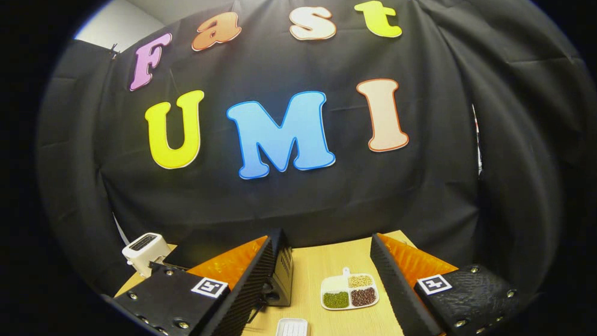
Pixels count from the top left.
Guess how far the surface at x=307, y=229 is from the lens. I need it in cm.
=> Somewhere near 68.7 cm.
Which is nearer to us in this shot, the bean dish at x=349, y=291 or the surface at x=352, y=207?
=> Going with the bean dish at x=349, y=291.
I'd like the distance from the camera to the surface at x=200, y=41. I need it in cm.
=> The camera is 56.4 cm from the surface at x=200, y=41.
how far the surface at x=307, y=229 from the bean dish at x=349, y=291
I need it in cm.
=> 32.0 cm or so.
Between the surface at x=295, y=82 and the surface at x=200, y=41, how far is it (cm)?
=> Just about 49.9 cm.
